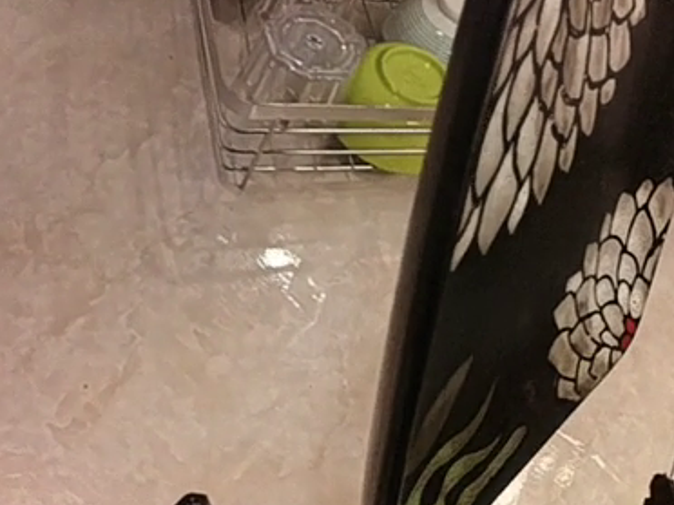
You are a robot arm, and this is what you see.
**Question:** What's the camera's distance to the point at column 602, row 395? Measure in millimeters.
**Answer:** 470 millimeters

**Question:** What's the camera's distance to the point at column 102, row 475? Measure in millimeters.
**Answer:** 340 millimeters

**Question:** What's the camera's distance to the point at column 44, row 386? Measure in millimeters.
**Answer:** 353 millimeters

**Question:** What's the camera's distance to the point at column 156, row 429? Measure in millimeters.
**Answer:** 364 millimeters

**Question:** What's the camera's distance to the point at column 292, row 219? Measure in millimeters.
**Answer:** 462 millimeters

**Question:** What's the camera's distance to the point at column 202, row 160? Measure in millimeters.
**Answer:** 463 millimeters

